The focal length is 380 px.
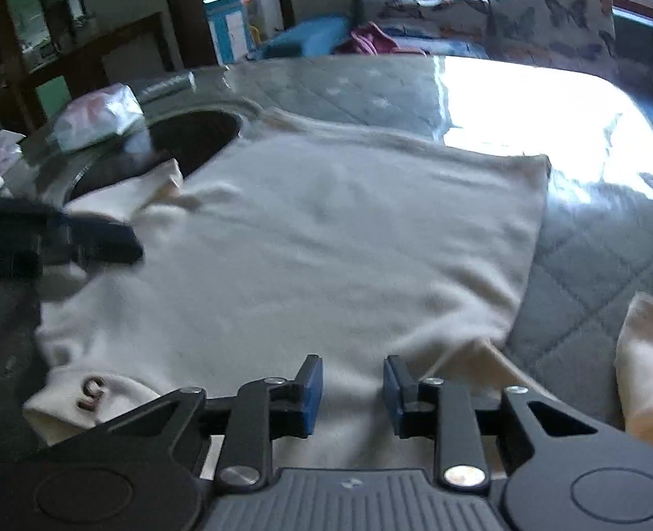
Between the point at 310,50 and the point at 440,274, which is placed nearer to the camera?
the point at 440,274

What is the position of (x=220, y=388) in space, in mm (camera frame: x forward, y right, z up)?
(181, -54, -62)

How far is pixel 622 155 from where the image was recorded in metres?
0.287

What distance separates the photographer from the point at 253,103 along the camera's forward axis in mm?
468

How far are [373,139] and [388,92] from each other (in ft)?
0.435

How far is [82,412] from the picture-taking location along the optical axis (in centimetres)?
15.9

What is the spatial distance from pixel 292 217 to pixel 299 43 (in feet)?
4.030

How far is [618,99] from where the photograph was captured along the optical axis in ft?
1.270

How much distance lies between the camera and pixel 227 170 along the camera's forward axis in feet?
1.093

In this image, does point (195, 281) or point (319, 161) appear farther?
point (319, 161)

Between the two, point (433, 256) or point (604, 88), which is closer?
point (433, 256)

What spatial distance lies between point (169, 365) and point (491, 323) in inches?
6.81

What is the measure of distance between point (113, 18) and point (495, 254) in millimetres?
2949

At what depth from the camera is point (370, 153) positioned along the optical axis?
0.318 metres

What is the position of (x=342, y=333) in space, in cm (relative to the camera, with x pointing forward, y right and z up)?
(19.4, 0.8, -3.5)

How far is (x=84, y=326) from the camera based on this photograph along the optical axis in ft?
0.719

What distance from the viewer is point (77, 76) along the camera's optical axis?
2.179m

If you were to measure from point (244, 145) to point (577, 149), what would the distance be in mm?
333

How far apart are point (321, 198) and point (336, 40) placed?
4.920 feet

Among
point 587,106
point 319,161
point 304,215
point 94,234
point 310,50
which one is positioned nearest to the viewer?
point 94,234

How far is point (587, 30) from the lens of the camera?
1169 mm

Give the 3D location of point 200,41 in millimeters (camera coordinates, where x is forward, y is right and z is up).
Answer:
(2156, -879, 1510)

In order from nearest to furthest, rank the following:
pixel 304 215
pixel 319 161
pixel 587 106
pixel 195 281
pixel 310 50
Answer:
pixel 195 281, pixel 304 215, pixel 319 161, pixel 587 106, pixel 310 50
